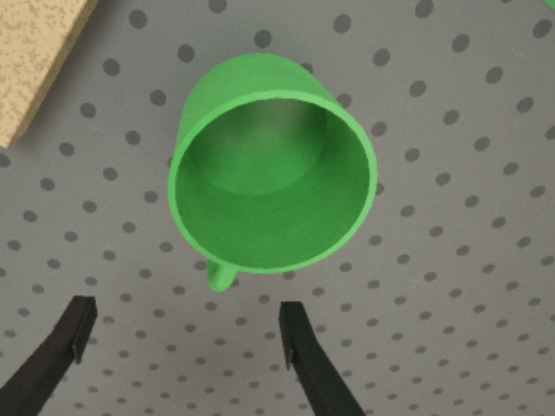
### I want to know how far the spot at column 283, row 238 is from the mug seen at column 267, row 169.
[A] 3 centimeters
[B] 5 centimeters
[B]

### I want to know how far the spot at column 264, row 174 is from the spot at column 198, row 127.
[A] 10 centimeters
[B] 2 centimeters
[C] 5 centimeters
[A]

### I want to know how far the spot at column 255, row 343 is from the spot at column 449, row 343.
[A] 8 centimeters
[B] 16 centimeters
[B]

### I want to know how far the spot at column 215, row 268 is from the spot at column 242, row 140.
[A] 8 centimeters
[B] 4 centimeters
[A]

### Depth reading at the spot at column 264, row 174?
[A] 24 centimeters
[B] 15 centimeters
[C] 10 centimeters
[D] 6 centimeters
[A]

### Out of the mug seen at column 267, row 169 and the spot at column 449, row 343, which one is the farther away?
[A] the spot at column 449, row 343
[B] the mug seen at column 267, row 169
[A]

